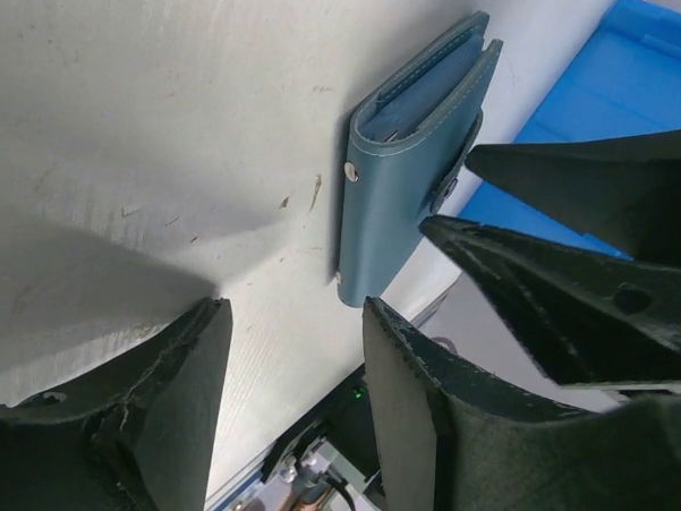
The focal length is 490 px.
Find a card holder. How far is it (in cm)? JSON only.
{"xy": [416, 120], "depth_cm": 15.3}
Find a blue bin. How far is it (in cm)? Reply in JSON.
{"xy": [666, 74], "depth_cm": 33.9}
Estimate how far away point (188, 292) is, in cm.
13.8
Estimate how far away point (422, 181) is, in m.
0.176
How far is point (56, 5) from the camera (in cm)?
6.5
